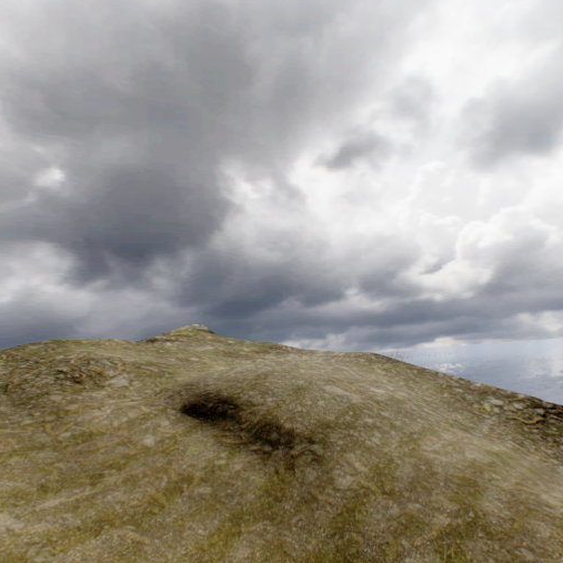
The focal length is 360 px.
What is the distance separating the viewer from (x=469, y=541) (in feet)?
32.9

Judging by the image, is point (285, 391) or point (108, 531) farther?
point (285, 391)

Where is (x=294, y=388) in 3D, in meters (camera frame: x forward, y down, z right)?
(20.14, 6.31, 0.81)

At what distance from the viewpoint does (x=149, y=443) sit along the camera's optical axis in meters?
16.4

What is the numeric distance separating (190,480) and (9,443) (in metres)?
8.30

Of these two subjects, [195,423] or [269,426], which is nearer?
[269,426]

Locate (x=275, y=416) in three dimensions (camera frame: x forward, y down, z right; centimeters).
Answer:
(1717, 679, -23)

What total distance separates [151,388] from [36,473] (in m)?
11.0

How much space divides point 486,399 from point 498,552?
2310 cm

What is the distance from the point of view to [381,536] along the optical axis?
10571 mm

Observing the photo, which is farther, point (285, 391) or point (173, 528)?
point (285, 391)

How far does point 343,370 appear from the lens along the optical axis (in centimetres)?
2938

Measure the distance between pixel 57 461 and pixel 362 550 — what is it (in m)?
12.4

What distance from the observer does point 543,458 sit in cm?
2222

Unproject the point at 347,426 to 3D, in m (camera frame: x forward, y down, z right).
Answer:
(16.66, 7.14, 3.18)

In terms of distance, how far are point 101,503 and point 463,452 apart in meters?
14.7

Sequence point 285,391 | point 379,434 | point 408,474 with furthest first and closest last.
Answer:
point 285,391, point 379,434, point 408,474

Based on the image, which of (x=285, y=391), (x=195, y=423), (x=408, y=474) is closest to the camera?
(x=408, y=474)

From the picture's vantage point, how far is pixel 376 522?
1110 centimetres

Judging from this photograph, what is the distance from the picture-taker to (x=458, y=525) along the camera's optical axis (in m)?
10.6

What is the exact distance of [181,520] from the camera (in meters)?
11.8

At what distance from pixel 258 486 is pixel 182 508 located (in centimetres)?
272

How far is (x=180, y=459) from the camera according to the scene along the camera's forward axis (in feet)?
50.1
